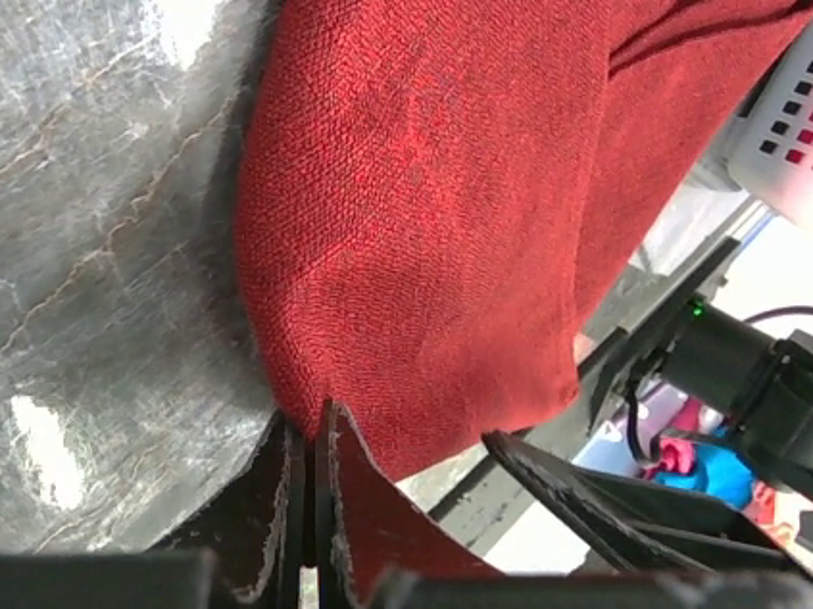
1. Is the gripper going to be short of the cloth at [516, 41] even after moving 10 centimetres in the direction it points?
no
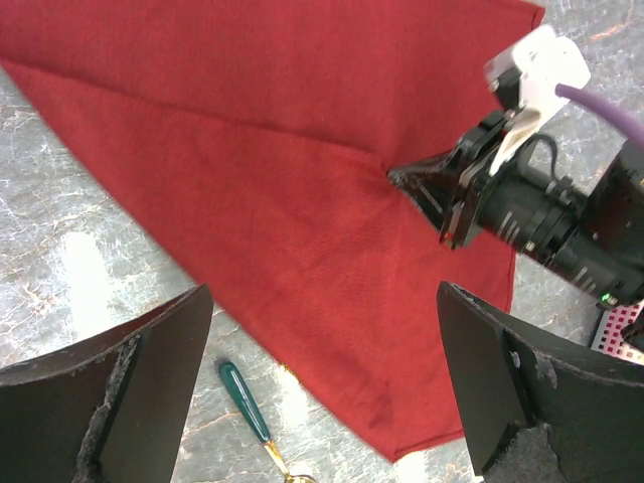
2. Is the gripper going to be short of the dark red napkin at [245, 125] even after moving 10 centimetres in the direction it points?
yes
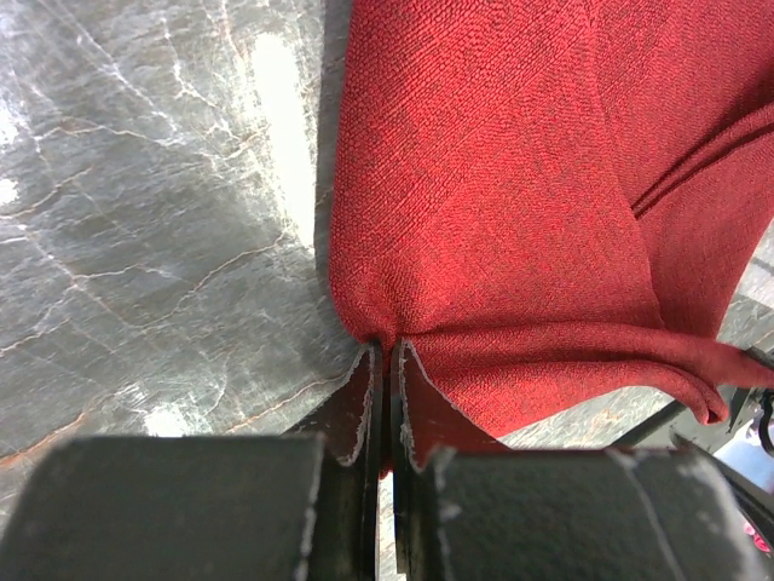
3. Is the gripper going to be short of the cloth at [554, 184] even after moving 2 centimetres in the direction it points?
yes
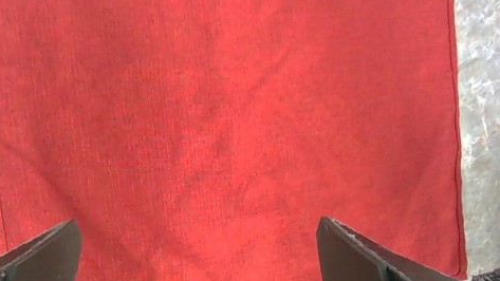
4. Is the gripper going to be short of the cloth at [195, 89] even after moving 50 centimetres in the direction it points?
no
